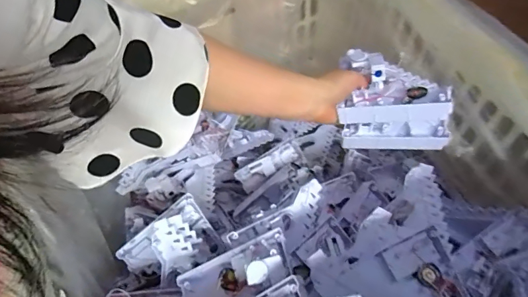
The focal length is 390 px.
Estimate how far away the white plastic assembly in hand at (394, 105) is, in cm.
52.1
